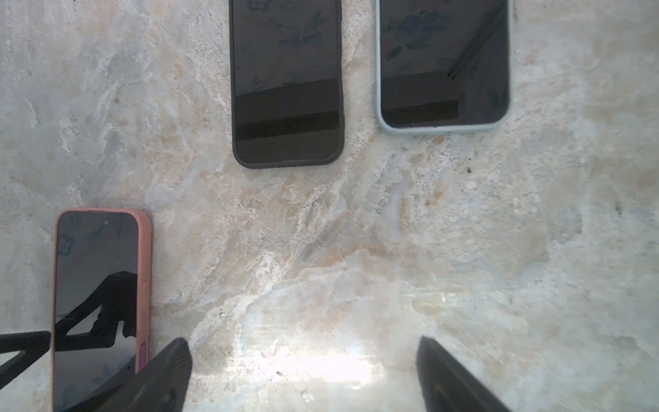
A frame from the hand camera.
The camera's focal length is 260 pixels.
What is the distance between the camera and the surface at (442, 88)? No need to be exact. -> That's 0.16 meters.
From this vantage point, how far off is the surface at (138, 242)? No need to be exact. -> I'd estimate 0.17 meters.
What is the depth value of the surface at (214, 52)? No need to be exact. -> I'd say 0.18 meters.
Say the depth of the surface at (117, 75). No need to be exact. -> It's roughly 0.19 meters from the lens.
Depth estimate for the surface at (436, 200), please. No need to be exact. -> It's 0.17 meters away.
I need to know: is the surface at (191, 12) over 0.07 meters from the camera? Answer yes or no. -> yes
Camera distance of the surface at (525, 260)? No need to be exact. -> About 0.16 meters from the camera.
